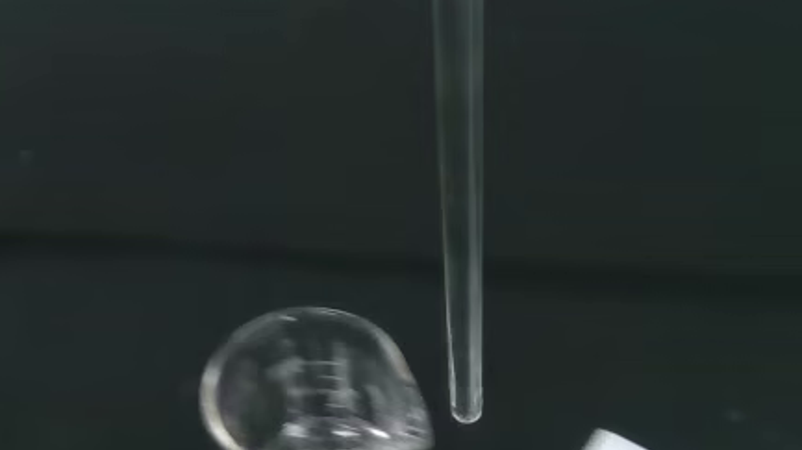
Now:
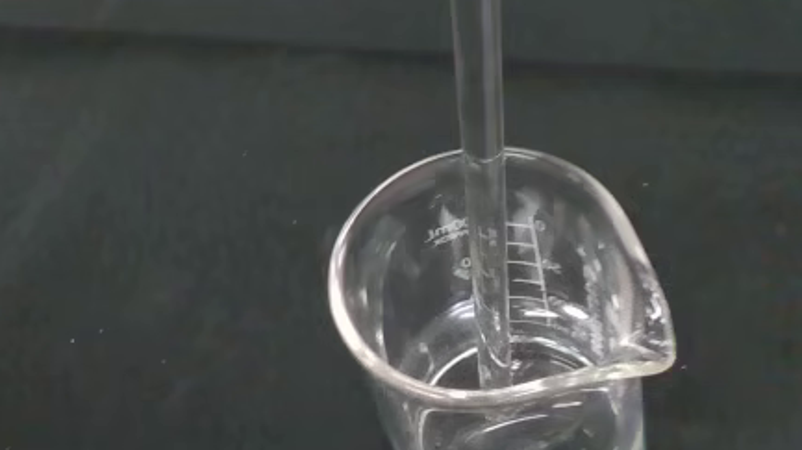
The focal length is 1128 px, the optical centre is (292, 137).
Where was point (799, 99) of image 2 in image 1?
[521, 277]
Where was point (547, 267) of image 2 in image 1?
[348, 393]
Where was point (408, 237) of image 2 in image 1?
[254, 374]
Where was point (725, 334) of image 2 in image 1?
[474, 445]
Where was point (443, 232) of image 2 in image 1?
[278, 370]
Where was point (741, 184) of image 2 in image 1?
[484, 338]
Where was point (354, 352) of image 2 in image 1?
[223, 447]
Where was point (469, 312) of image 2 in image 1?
[296, 431]
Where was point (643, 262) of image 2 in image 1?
[409, 380]
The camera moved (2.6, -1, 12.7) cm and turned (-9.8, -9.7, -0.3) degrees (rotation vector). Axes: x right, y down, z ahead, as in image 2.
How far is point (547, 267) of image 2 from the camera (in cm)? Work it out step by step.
Match in image 1: (348, 393)
Lens distortion: small
Without the rotation = (348, 393) rotated by (9.8, 9.7, 0.3) degrees = (539, 200)
Parallax in y = 200 - 267 = -67 px
Pixels from centre = 200 - 137 = 63 px
Depth = (focal length · move down - pixels from centre · move ahead) / parallax = (1128 · (-1) - 63 · 12.7) / (-67) = (-1128 - 800.1) / (-67) = -1928.1 / (-67) = 28.8 cm
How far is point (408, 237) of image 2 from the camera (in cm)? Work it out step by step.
Match in image 1: (254, 374)
Lens distortion: small
Without the rotation = (254, 374) rotated by (9.8, 9.7, 0.3) degrees = (444, 179)
Parallax in y = 179 - 237 = -58 px
Pixels from centre = 179 - 137 = 42 px
Depth = (focal length · move down - pixels from centre · move ahead) / parallax = (1128 · (-1) - 42 · 12.7) / (-58) = (-1128 - 533.4) / (-58) = -1661.4 / (-58) = 28.6 cm
